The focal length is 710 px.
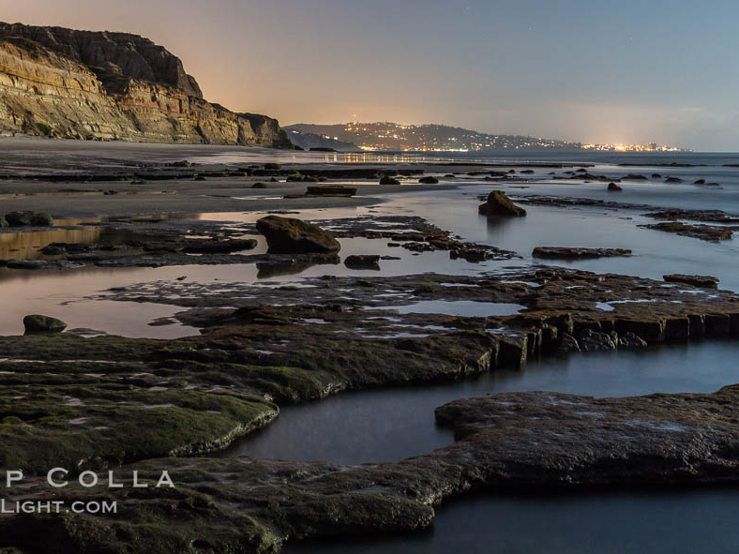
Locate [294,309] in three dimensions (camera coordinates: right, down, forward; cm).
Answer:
(-81, 35, 767)

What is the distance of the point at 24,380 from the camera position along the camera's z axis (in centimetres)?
504

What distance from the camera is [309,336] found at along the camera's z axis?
6.50 metres

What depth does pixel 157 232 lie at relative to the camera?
1474 cm

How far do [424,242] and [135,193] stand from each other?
45.3ft

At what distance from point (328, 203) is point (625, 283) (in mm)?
15084

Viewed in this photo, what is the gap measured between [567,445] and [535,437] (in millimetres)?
203

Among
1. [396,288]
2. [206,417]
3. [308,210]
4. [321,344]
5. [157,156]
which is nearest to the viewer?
[206,417]

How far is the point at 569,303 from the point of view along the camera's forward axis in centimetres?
833

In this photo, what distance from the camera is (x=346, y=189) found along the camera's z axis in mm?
27923

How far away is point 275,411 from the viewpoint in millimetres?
5018

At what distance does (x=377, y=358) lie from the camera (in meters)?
6.00

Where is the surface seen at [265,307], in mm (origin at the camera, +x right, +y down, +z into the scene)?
(-1128, 336, 7692)

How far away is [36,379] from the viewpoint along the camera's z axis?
200 inches

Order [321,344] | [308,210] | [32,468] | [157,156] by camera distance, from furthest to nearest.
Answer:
[157,156], [308,210], [321,344], [32,468]

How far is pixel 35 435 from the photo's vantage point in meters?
4.00

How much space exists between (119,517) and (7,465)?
36.4 inches

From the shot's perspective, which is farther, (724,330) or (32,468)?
(724,330)

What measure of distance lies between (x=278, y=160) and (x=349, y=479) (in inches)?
2948

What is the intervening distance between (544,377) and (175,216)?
14053 mm

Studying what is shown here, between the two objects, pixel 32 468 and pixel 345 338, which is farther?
pixel 345 338

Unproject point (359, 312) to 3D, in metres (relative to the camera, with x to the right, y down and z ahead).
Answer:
(-0.11, 0.39, 7.75)

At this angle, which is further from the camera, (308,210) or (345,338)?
(308,210)
